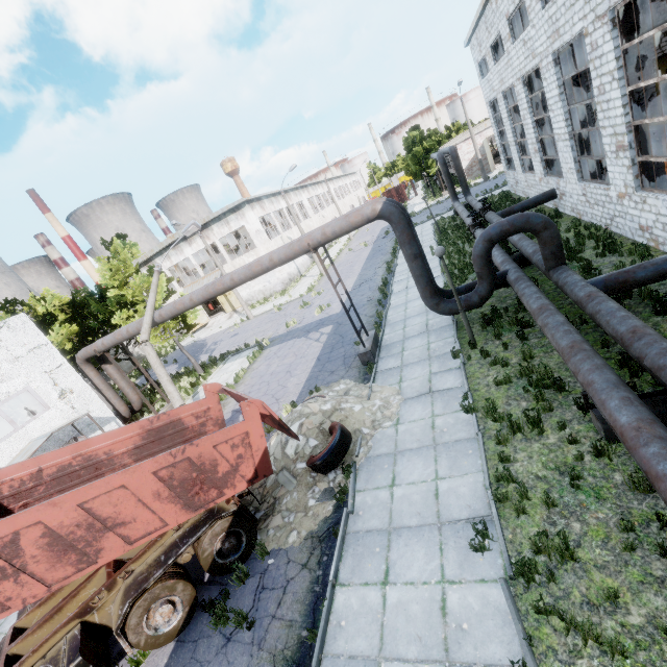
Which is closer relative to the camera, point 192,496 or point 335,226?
point 192,496

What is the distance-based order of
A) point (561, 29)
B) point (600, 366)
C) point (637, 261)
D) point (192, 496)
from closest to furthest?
1. point (600, 366)
2. point (192, 496)
3. point (637, 261)
4. point (561, 29)

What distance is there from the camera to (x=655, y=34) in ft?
71.8

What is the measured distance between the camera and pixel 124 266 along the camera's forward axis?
1941 cm

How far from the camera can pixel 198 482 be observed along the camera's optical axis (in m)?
6.76

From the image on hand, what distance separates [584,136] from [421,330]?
1122cm

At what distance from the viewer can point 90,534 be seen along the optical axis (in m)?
5.69

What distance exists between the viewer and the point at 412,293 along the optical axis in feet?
58.1

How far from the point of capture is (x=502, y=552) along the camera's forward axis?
527cm

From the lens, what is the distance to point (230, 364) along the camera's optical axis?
2202 cm

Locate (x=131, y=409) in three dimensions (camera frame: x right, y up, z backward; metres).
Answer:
(-11.58, -4.34, -19.16)

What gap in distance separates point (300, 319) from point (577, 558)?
20080 mm

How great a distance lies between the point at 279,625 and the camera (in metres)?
6.03

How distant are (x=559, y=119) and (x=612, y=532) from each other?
16.4 metres

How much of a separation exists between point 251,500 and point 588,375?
8503mm

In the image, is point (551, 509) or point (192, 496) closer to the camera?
point (551, 509)

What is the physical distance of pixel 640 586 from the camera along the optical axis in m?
4.35

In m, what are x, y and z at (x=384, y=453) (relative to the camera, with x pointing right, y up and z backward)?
(1.29, -3.08, -8.52)

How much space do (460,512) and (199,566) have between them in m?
6.33

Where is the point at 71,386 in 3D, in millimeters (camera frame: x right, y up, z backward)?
(-12403, -2490, -15781)

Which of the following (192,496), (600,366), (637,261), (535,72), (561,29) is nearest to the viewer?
(600,366)

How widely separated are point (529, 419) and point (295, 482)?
574cm

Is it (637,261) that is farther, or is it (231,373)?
(231,373)
